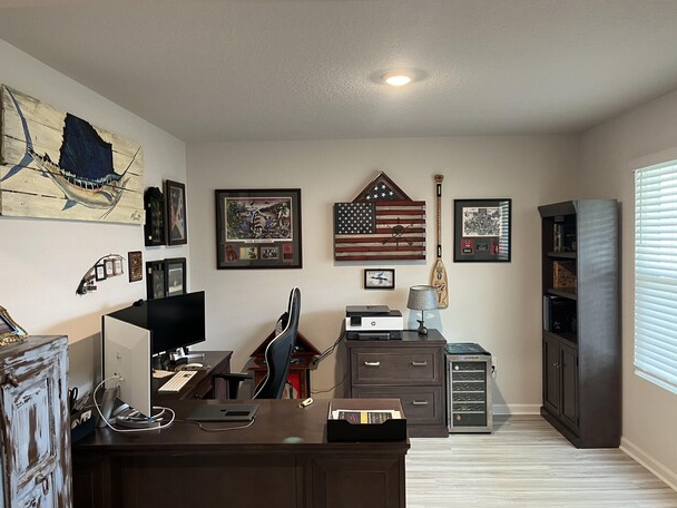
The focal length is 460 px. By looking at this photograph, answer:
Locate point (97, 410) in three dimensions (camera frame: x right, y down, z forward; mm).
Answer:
(-1194, 775, 2249)

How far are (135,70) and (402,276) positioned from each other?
9.14ft

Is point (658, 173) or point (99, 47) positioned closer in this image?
point (99, 47)

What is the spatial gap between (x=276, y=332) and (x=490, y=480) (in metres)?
1.97

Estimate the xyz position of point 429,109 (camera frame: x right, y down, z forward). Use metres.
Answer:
(0.65, -1.03, 3.27)

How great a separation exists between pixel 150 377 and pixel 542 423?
11.5 ft

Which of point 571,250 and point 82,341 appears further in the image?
point 571,250

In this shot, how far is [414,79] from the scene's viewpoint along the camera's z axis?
261cm

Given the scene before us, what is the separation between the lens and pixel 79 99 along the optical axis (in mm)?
2603

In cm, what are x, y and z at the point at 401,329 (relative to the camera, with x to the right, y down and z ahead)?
(54, 64, 391)

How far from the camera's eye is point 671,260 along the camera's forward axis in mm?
2973

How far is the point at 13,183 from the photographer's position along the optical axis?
2004 mm

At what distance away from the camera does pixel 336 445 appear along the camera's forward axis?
1961 mm

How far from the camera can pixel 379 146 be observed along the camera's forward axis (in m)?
4.27

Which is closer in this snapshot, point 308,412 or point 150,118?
point 308,412

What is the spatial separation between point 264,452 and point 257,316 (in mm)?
2420

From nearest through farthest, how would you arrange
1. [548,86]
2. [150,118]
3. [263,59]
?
1. [263,59]
2. [548,86]
3. [150,118]

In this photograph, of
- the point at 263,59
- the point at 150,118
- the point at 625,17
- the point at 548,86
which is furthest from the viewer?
the point at 150,118

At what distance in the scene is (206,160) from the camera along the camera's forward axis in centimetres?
431

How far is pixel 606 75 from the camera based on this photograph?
2.62 metres

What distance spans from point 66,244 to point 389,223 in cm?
266

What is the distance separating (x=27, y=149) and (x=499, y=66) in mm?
2360

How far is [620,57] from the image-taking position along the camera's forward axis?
7.71ft
